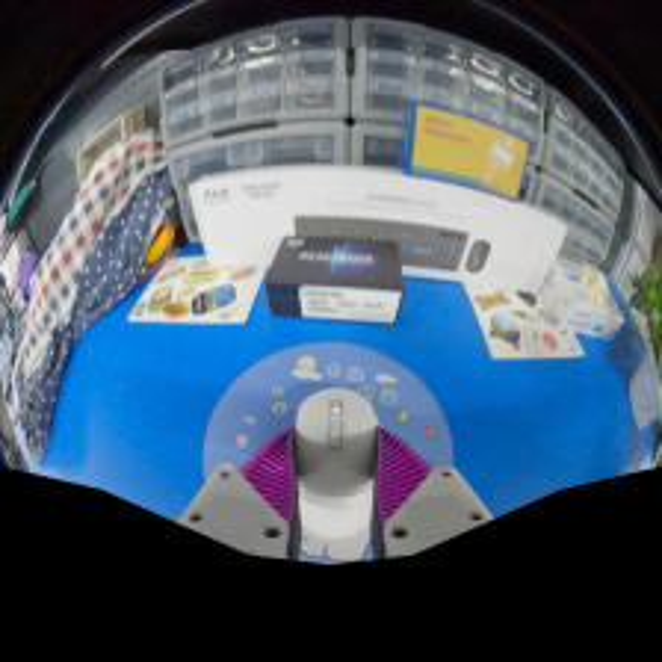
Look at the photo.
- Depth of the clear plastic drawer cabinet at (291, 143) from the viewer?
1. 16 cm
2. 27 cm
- 2.
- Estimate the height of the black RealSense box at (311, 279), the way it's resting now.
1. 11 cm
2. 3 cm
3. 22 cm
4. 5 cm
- 4.
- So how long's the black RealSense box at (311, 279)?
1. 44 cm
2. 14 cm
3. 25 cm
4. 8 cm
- 2.
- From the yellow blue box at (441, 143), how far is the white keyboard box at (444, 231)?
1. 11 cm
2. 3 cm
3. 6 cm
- 1.
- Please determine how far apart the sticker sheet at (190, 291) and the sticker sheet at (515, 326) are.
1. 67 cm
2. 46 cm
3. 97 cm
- 2.
